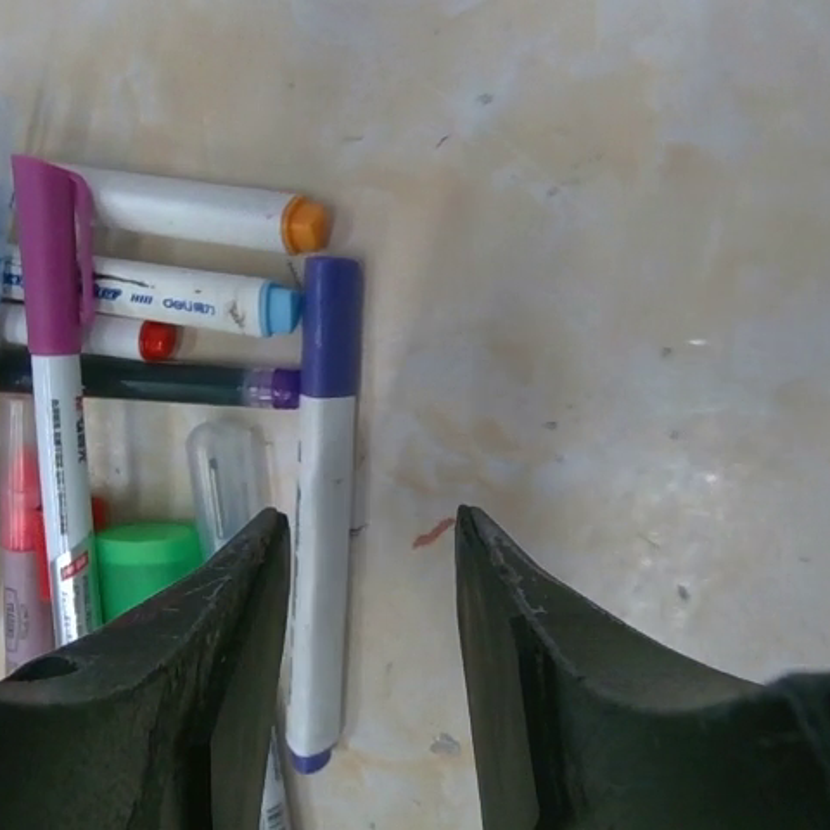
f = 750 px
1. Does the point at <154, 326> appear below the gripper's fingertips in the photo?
No.
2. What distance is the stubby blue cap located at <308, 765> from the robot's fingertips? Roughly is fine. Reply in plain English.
The gap from the gripper tips to the stubby blue cap located at <308, 765> is around 7 centimetres.
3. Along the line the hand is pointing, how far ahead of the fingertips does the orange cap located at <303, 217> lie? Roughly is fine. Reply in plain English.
The approach-axis offset between the TCP and the orange cap located at <303, 217> is 6 centimetres.
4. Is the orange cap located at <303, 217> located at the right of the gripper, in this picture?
no
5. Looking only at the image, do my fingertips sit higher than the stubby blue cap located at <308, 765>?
Yes.
